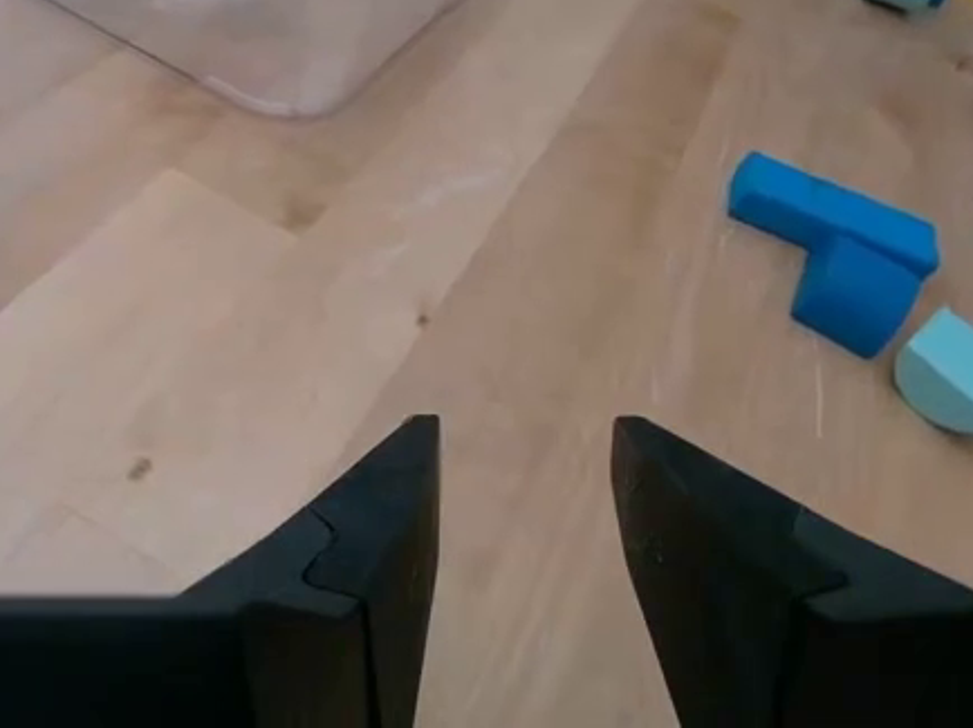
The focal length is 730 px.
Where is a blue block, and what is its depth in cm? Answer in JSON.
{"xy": [785, 200], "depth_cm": 26.0}
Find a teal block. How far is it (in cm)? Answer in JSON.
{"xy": [965, 384], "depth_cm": 22.3}
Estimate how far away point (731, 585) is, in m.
0.068
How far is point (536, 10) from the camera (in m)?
0.318
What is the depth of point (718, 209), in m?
0.270
